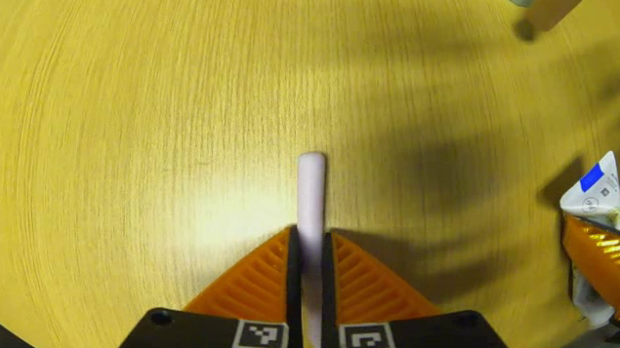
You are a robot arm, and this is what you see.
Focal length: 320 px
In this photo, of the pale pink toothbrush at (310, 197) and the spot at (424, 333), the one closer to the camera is the spot at (424, 333).
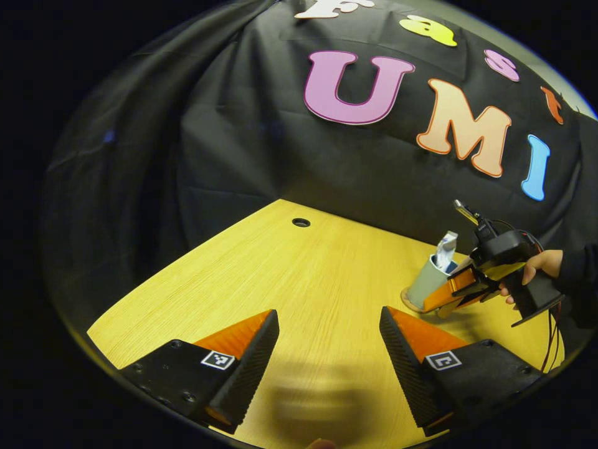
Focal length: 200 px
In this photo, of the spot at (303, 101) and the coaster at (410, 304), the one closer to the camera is the coaster at (410, 304).
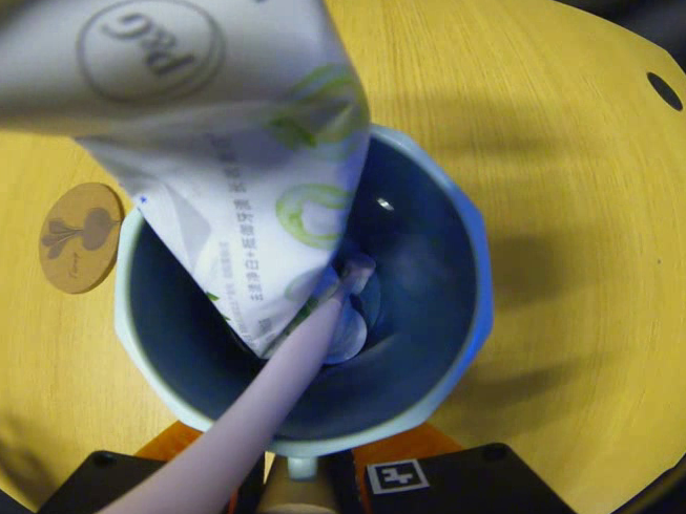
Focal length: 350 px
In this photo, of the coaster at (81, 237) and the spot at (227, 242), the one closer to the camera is the spot at (227, 242).
